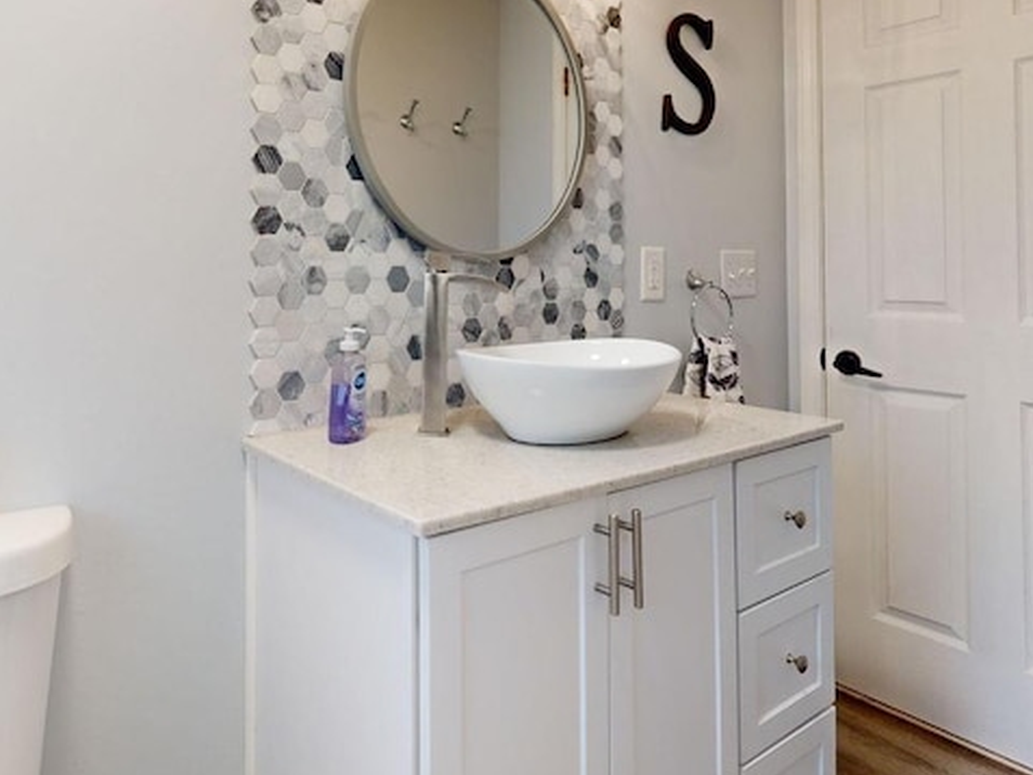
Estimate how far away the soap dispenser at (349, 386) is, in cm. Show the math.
Endpoints: (349, 326), (346, 445)
True size ≈ 18.9 cm
Size in the image = √((349 − 346)² + (445 − 326)²) = 119 px
Focal length ≈ 770 px
Depth = focal length × true size ÷ size in the image = 770 × 18.9 ÷ 119 = 122.3 cm
